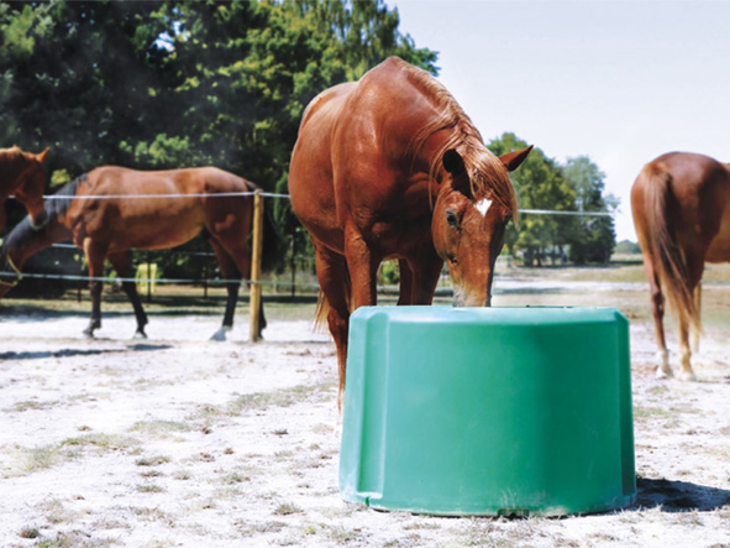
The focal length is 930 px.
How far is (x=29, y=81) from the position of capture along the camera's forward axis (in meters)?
17.6

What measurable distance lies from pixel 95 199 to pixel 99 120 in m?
8.42

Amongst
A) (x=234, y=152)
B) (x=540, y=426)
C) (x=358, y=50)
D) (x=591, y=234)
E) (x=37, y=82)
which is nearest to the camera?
(x=540, y=426)

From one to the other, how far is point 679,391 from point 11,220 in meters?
13.9

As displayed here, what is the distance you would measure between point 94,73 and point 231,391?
14177 millimetres

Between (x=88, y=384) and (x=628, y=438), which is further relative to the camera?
(x=88, y=384)

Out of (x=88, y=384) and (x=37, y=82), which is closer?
(x=88, y=384)

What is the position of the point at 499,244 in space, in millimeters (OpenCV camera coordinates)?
(500, -110, 3430)

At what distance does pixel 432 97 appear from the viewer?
12.9 ft

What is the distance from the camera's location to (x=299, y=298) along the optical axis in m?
21.1

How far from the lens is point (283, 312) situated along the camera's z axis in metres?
16.4

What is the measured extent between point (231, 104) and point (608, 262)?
32769 millimetres

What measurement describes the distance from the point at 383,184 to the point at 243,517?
156 cm

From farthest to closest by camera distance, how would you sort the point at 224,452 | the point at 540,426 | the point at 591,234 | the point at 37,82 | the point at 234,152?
the point at 591,234 → the point at 234,152 → the point at 37,82 → the point at 224,452 → the point at 540,426

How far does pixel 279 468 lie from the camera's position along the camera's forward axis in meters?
3.85

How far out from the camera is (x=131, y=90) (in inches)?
788

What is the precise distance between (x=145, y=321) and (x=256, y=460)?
23.7ft

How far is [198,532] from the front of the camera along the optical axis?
2832 millimetres

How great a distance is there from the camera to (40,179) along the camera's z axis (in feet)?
32.4

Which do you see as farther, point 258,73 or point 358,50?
point 358,50

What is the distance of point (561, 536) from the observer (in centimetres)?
277

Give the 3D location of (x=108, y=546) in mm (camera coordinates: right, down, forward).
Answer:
(-738, 781, 2685)

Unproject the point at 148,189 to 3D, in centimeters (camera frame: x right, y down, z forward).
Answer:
(-251, -98, 1085)
